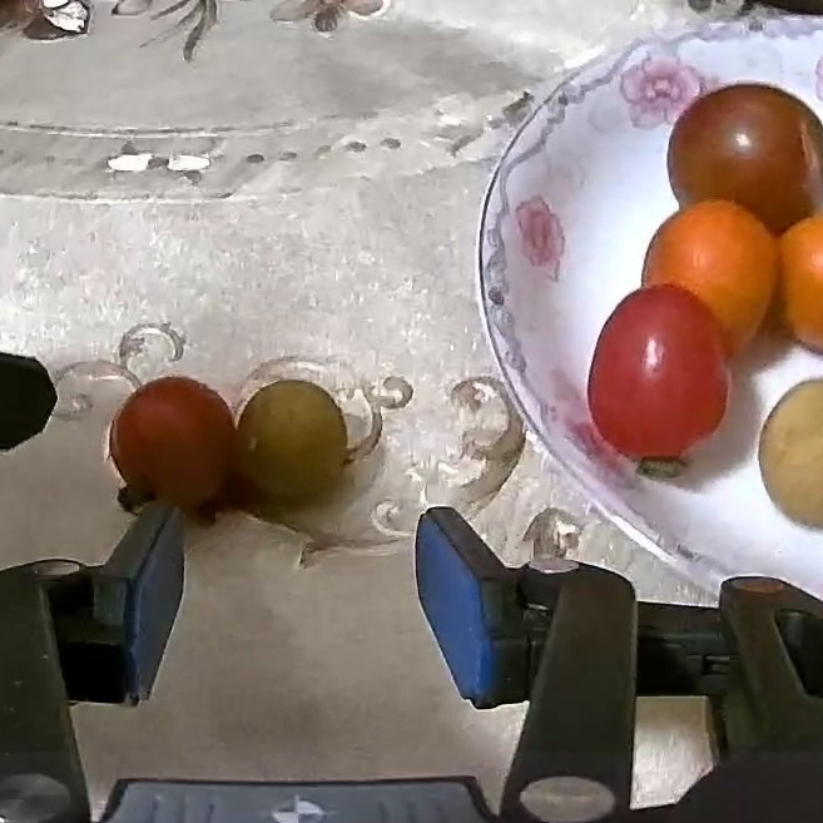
Q1. Moving leftward in the image from the dark red tomato at (749, 155), is the gripper heading toward or away from the green-brown round fruit at (293, 441)?
A1. toward

Q2. To centre the red cherry tomato at (655, 371) in a zoomed-in view, which direction should the image itself be dragged, right or left?
A2. left

Q3. Which side of the frame should the arm head for if it wants to avoid the dark red tomato at (749, 155): right or left?
A3. left

Q4. If you faced the camera, which of your ears, right or left, would be nearer to the floral cloth at (197, 172)?
A4. right

